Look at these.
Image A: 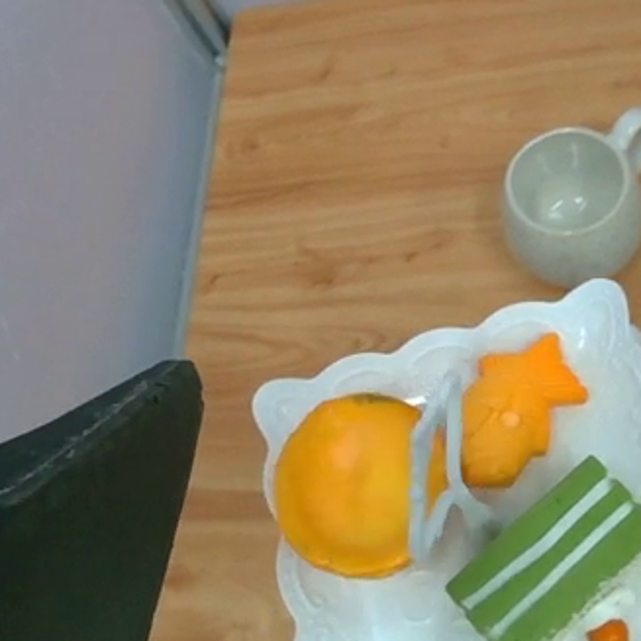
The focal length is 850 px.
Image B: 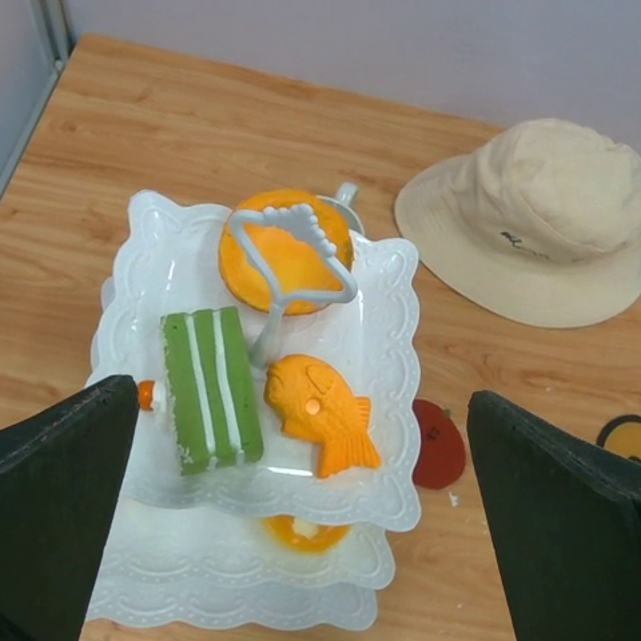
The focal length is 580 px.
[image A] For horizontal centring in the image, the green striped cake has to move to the left.
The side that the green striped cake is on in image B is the left.
